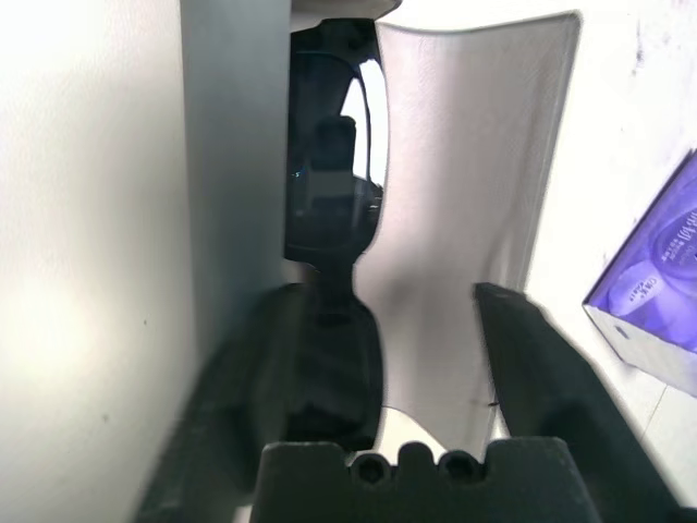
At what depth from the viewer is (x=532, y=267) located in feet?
0.72

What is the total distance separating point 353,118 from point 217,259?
0.193 ft

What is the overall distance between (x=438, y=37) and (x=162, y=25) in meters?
0.09

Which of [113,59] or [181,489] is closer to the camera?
[181,489]

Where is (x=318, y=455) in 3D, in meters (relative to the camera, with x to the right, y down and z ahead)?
(-0.003, 0.028, 0.062)

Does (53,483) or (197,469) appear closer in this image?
(197,469)

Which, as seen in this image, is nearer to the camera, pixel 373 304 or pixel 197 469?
pixel 197 469

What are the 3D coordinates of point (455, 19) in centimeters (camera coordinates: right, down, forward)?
(4.0, -8.4, 15.1)

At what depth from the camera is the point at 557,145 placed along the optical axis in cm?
19.9

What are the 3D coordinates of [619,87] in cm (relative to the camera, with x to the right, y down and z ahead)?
(13.5, -8.3, 20.8)

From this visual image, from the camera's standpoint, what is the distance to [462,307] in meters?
0.17

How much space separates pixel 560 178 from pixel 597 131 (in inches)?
1.22

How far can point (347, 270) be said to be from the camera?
0.420ft

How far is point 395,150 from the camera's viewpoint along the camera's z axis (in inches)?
6.10

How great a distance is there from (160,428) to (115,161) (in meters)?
0.09

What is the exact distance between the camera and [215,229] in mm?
129

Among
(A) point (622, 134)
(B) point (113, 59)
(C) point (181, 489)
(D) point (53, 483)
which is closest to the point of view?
(C) point (181, 489)

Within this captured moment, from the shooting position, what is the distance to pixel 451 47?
5.97 inches

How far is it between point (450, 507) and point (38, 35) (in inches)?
4.83

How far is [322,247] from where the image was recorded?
12.3 cm

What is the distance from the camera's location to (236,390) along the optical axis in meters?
0.08

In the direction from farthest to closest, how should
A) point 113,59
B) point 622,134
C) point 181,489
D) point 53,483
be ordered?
point 622,134, point 53,483, point 113,59, point 181,489

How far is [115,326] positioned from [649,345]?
0.27m
